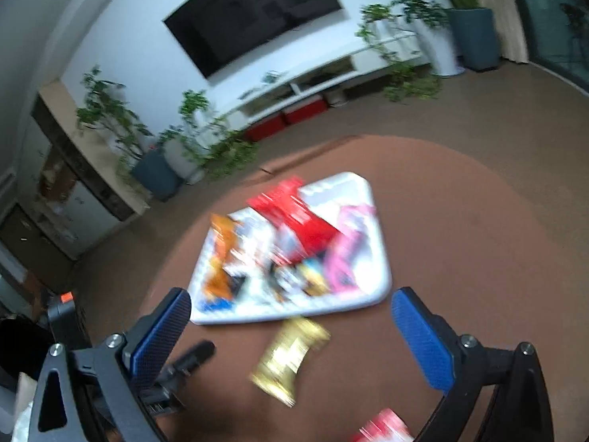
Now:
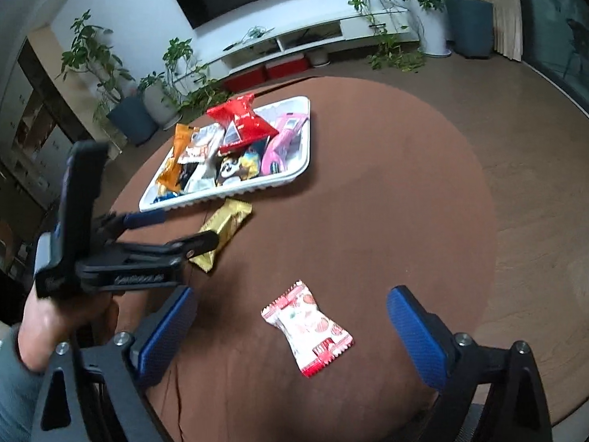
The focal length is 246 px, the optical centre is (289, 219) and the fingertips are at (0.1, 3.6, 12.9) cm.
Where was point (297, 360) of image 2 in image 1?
out of view
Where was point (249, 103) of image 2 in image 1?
[299, 195]
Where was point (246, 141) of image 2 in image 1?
[307, 250]
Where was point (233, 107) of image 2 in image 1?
[282, 202]
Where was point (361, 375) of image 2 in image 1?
out of view
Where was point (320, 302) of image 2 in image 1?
[411, 428]
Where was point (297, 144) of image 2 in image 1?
[364, 244]
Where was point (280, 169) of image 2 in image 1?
[352, 283]
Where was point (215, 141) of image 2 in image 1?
[265, 242]
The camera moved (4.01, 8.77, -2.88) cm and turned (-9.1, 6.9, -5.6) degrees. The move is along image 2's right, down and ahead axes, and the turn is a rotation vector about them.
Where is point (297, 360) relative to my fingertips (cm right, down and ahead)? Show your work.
Match in image 1: out of view, so can't triangulate
Depth by eye ≈ 15.8 cm
Right of the camera ≈ 0.6 cm
Down from the camera ≈ 10.3 cm
Offset = (right, down, depth) − fingertips = (0.6, 10.3, 15.8) − (0.1, 3.6, 12.9) = (0.5, 6.7, 2.9) cm
Between the fingers? no
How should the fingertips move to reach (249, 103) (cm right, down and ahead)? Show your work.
Match in image 1: (299, 195)
Lens distortion: too large to triangulate
Depth by eye ≈ 30.6 cm
Right of the camera ≈ -5.4 cm
Down from the camera ≈ -15.9 cm
Offset = (right, down, depth) − fingertips = (-5.4, -15.9, 30.6) − (0.1, 3.6, 12.9) = (-5.5, -19.5, 17.7) cm
Between the fingers? no
